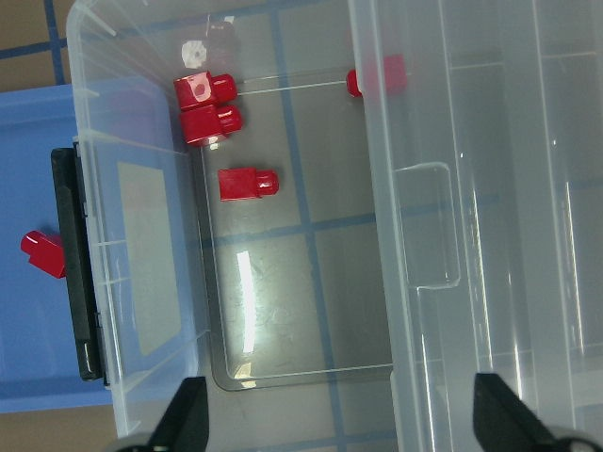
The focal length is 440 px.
Input: How far is the spot at (183, 94) from me, looking through this camera? Use a full sentence.
Output: The range from the camera to the spot at (183, 94) is 0.424 m.
Input: Report the point-to-point distance between the spot at (337, 79) and the spot at (217, 159). Use a full sentence.
Output: The vector from the spot at (337, 79) to the spot at (217, 159) has a length of 0.151 m.
Input: How far is the spot at (337, 79) from where the picture was taken? Use a full sentence.
Output: The spot at (337, 79) has a depth from the camera of 0.455 m.
Input: What distance is the spot at (89, 359) from the camera at? Use a full sentence.
Output: The spot at (89, 359) has a depth from the camera of 0.327 m.
